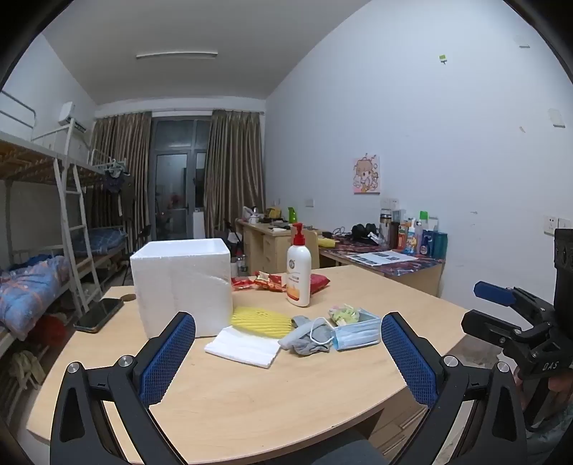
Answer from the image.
> How far away from the viewer does point (279, 141) sit?
307 centimeters.
> I want to know how far point (332, 118) is from the camera.
184 centimeters.
> Let me know the depth of point (287, 233).
192 centimeters.
